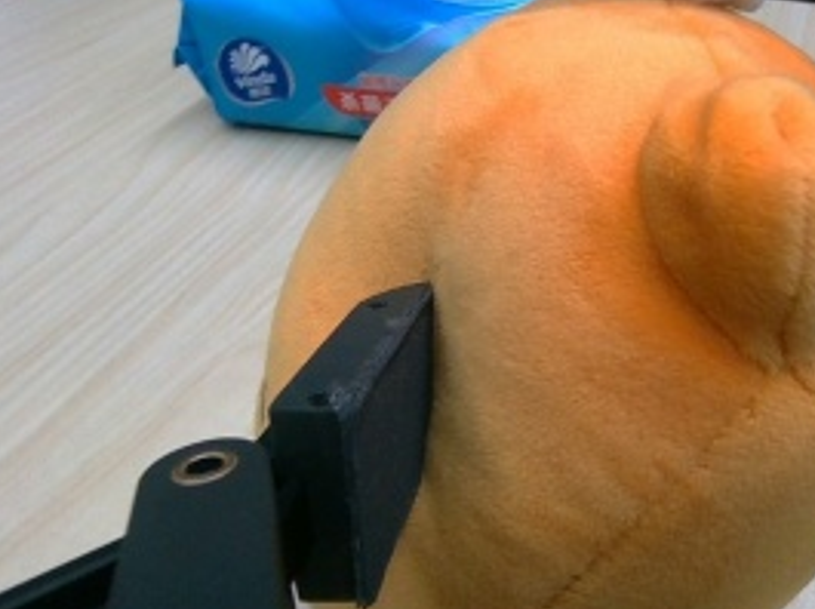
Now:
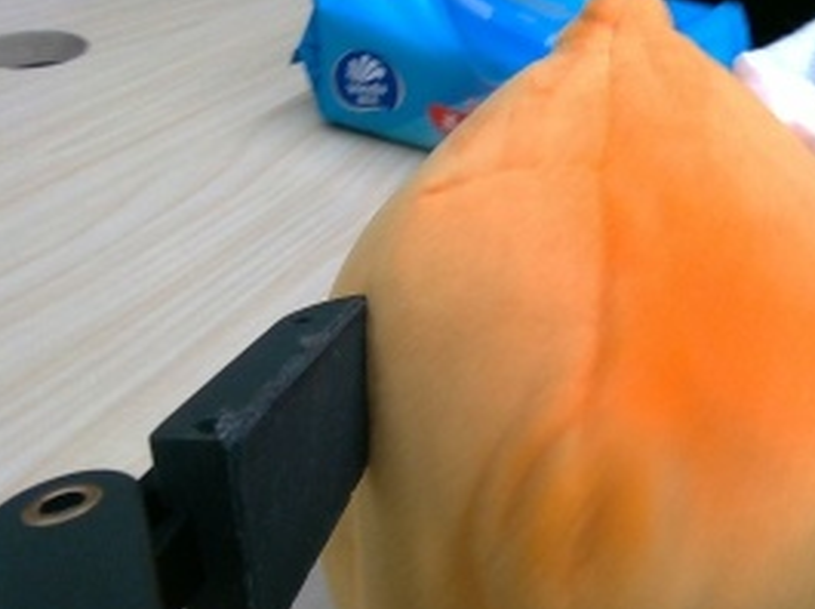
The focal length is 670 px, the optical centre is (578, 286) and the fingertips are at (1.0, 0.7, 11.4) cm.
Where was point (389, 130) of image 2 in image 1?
[292, 121]
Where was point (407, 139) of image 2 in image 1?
[314, 128]
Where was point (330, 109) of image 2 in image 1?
[227, 108]
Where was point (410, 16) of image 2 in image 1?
out of view
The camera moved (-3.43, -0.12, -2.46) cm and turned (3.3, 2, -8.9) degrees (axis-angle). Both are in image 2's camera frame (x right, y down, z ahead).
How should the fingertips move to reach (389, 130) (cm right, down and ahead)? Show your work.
Match in image 1: (292, 121)
Lens distortion: small
With the camera's turn undone = (292, 121) rotated by (-3.3, -2, 8.9) degrees = (295, 115)
Parallax in x = 295 - 389 = -94 px
Pixels from centre = 295 - 578 = -283 px
Depth = (focal length · move right - pixels from centre · move ahead) / parallax = (670 · (-3.43) - (-283) · (-2.46)) / (-94) = (-2298.1 - 696.18) / (-94) = -2994.28 / (-94) = 31.9 cm
Right of the camera = (x - centre x) · depth / focal length = (389 - 578) · 31.9 / 670 = -9.0 cm
Down from the camera = (y - centre y) · depth / focal length = (130 - 286) · 31.9 / 670 = -7.4 cm
Offset = (right, down, depth) - fingertips = (-9.0, -7.4, 31.9) - (1.0, 0.7, 11.4) = (-10.0, -8.1, 20.5) cm
Would closing now pinch that exact spot? no
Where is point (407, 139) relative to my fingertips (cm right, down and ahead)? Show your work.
Match in image 1: (314, 128)
Lens distortion: small
With the camera's turn undone = (314, 128) rotated by (-3.3, -2, 8.9) degrees = (315, 126)
Parallax in x = 315 - 407 = -92 px
Pixels from centre = 315 - 578 = -263 px
Depth = (focal length · move right - pixels from centre · move ahead) / parallax = (670 · (-3.43) - (-263) · (-2.46)) / (-92) = (-2298.1 - 646.98) / (-92) = -2945.08 / (-92) = 32.0 cm
Right of the camera = (x - centre x) · depth / focal length = (407 - 578) · 32.0 / 670 = -8.2 cm
Down from the camera = (y - centre y) · depth / focal length = (139 - 286) · 32.0 / 670 = -7.0 cm
Offset = (right, down, depth) - fingertips = (-8.2, -7.0, 32.0) - (1.0, 0.7, 11.4) = (-9.2, -7.7, 20.6) cm
Would closing now pinch that exact spot? no
